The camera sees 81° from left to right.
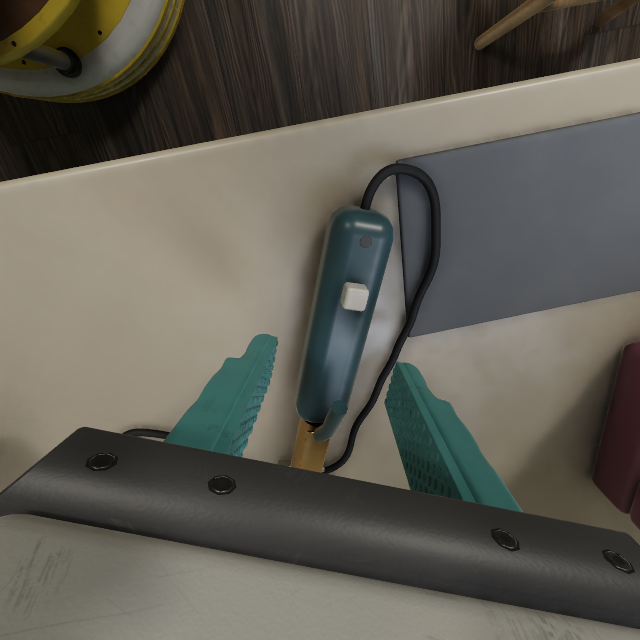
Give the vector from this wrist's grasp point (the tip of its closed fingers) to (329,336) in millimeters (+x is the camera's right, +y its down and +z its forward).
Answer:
(-1, -16, 21)

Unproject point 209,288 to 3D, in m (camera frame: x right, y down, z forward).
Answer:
(-0.065, -0.019, 0.218)

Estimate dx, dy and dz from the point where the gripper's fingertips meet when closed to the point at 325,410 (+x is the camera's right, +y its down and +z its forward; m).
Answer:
(-0.003, 0.030, 0.043)

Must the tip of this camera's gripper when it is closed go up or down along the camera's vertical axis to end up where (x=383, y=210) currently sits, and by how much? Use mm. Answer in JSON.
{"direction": "up", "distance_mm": 87}

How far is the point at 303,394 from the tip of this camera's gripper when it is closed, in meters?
0.05

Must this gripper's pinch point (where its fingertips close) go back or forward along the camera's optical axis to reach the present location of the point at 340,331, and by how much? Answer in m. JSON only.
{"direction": "forward", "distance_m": 0.020}

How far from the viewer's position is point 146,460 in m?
0.07

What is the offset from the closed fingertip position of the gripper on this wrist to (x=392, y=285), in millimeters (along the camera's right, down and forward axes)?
(39, -47, 46)

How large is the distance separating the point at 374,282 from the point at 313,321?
0.04 meters

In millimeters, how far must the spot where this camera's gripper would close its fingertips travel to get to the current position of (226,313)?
81

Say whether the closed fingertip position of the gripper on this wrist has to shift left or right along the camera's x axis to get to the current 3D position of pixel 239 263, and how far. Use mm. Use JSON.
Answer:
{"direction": "left", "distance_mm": 52}

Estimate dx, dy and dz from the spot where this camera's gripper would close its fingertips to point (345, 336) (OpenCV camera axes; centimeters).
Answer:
(0.8, -1.6, 2.1)

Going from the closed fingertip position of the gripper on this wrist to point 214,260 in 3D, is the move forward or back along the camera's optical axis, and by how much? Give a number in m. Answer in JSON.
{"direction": "forward", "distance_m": 0.027}

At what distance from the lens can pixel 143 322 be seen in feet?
0.73

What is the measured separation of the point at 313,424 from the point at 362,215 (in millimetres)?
133

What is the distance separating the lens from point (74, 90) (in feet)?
2.36

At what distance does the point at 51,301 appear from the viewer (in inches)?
8.31

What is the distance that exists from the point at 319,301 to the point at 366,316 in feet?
0.09

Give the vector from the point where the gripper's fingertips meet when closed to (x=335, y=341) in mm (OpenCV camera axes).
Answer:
(2, -13, 22)

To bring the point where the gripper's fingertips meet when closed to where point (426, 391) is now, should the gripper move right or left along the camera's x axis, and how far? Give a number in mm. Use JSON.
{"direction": "right", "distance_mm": 37}
